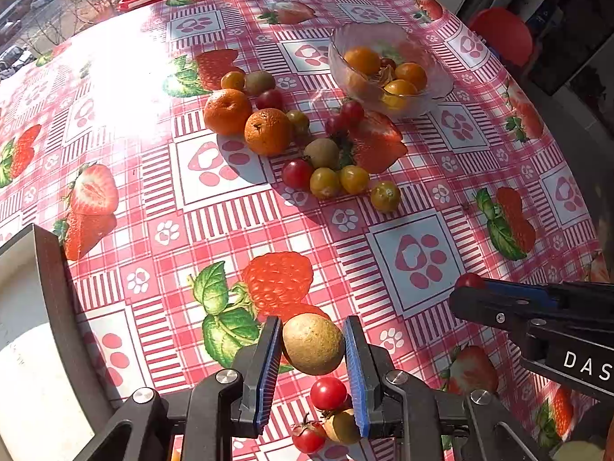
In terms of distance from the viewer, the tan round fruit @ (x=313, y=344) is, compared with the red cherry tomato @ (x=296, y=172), closer.
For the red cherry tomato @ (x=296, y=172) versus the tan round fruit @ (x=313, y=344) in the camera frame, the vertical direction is up.
